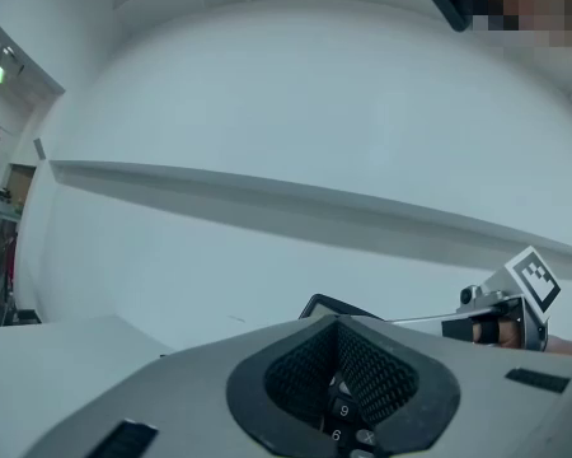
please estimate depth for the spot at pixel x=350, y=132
Roughly 21.9 inches from the viewpoint.
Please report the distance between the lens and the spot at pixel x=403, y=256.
I'd say 22.5 inches.
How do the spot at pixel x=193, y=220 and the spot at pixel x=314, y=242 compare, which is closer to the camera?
The spot at pixel x=314, y=242 sits closer.
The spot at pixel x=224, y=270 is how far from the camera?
Depth: 28.0 inches.
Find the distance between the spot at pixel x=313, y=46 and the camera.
The spot at pixel x=313, y=46 sits about 27.2 inches away.
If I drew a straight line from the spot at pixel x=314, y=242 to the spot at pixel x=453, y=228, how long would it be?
Straight line: 20.7 inches.
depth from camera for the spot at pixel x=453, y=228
It's about 21.2 inches away.
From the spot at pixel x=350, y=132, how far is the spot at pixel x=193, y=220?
Looks like 26.8 inches.
